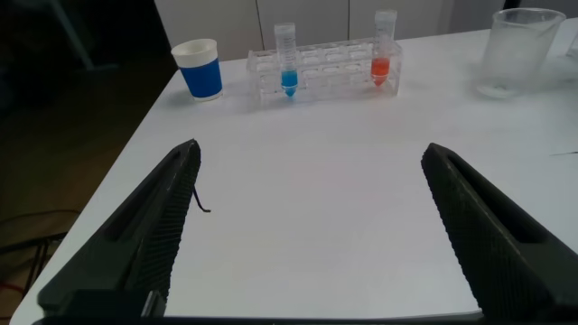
What is the real-world size of the blue-banded paper cup at its longest? (in millimetres) Answer: 108 mm
Teleop here, how wide is the blue-banded paper cup so I can set the jaws? (in millimetres) Answer: 64 mm
i need the depth for the blue-banded paper cup
(in millimetres) Answer: 514 mm
